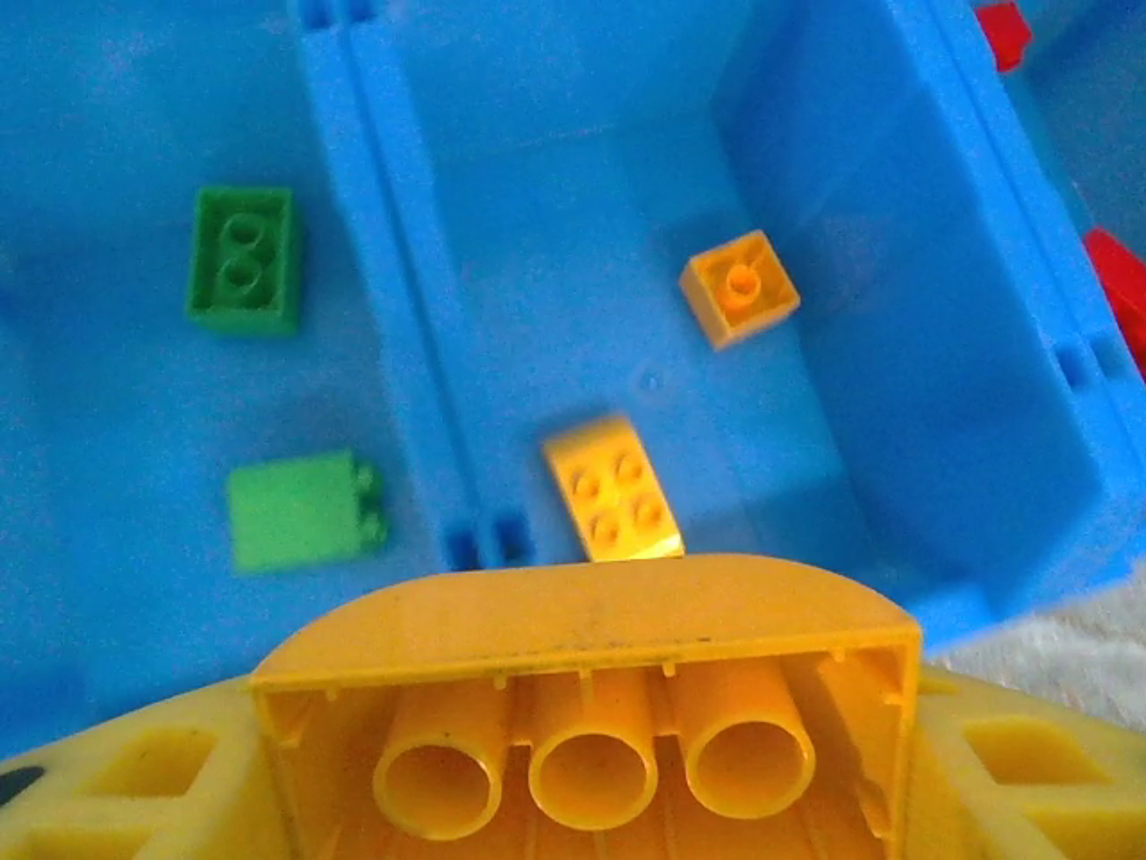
* **the green brick located at (308, 509) width (real):** 4.5 centimeters
* **object width the orange lego located at (738, 287):** 3.6 centimeters
* **the green brick located at (308, 509) distance to camera:** 21.7 centimeters
* **real distance the blue tray located at (511, 178) to the orange lego located at (738, 287):** 10.0 centimeters
